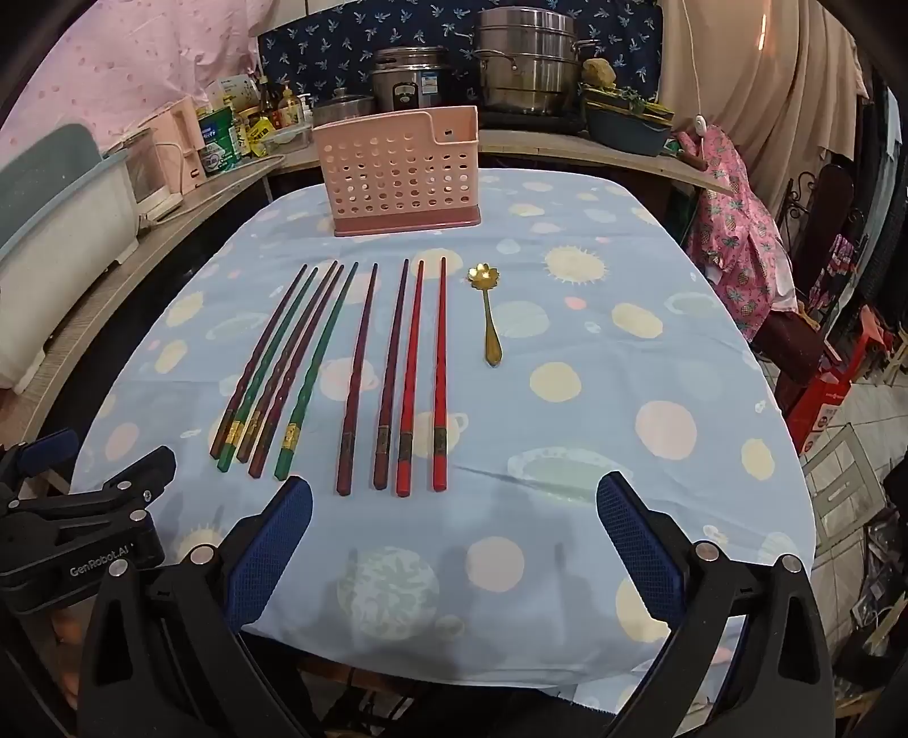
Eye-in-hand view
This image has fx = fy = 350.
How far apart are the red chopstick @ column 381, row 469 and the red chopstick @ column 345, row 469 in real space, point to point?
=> ~2.2 cm
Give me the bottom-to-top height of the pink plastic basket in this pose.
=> ~13.7 cm
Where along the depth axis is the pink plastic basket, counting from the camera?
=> ~34.0 cm
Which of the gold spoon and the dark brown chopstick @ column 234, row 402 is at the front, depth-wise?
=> the dark brown chopstick
